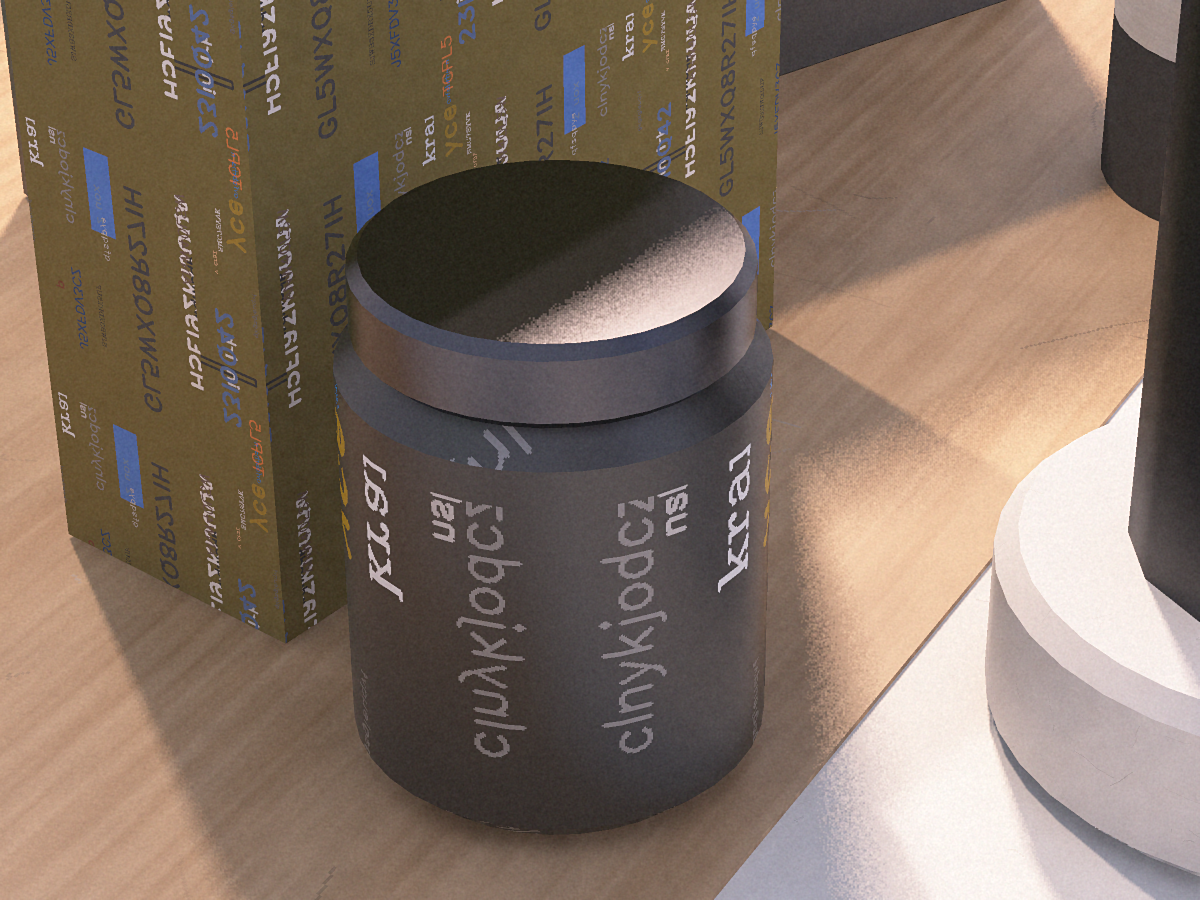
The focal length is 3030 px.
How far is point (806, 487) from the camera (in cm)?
60.3
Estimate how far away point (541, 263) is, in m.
0.481
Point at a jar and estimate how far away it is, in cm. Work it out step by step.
Position in the image: (555, 493)
Endpoints: (553, 160), (553, 834)
Size in pixels = 834 - 160 = 674 px
Actual size ≈ 11.3 cm
Depth = focal length · actual size / size in pixels = 3030 · 11.3 / 674 = 50.8 cm
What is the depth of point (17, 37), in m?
0.532
